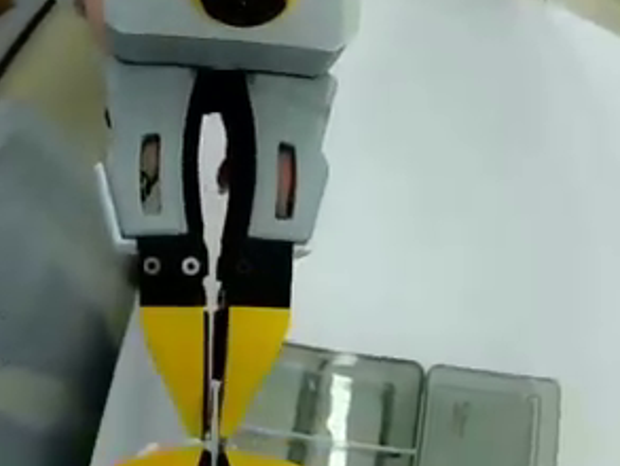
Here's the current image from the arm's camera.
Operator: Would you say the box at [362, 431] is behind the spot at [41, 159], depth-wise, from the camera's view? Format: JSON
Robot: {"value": true}
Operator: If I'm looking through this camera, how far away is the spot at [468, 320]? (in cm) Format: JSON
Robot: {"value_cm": 32.6}
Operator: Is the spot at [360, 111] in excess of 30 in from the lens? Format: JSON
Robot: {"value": false}
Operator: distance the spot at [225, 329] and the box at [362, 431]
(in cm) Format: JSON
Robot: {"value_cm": 18.2}
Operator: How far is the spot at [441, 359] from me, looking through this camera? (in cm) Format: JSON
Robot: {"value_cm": 30.8}
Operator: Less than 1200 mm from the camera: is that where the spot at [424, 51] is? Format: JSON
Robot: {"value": true}
